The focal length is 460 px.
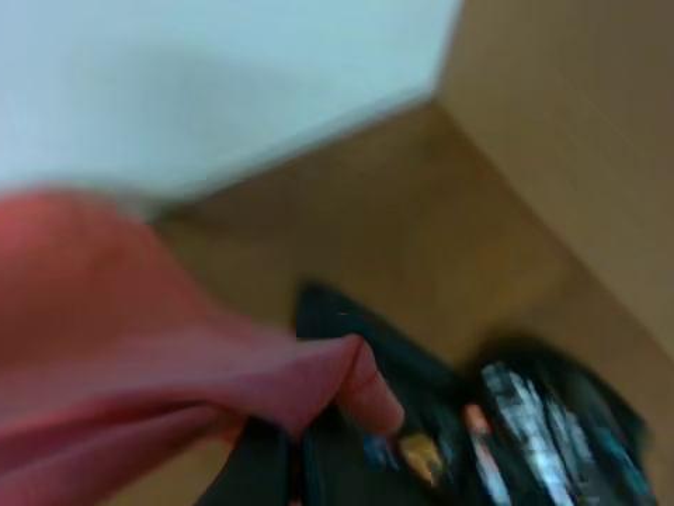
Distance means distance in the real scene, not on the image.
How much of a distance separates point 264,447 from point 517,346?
1.672ft

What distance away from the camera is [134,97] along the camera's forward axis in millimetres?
428

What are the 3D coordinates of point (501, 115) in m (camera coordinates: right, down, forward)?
(0.206, -0.173, 0.596)

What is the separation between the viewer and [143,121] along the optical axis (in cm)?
45.8

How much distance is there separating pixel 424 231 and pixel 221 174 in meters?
0.276

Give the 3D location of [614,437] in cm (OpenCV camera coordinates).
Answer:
(27.4, 18.4, 47.9)

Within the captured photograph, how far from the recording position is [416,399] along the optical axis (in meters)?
0.482

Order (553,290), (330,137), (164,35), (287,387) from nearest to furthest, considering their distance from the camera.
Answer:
(287,387)
(164,35)
(553,290)
(330,137)

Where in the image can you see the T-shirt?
(58, 350)

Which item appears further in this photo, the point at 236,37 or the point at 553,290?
the point at 553,290

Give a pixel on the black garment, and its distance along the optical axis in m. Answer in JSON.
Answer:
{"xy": [537, 420], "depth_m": 0.460}

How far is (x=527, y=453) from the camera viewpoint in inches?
17.50

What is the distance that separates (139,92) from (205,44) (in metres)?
0.080

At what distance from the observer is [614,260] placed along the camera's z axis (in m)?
0.549

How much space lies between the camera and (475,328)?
21.23 inches

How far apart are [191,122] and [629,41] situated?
1.414ft

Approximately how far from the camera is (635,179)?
48.6cm

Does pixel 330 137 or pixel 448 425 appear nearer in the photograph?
pixel 448 425

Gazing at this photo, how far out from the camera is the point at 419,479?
1.463 feet
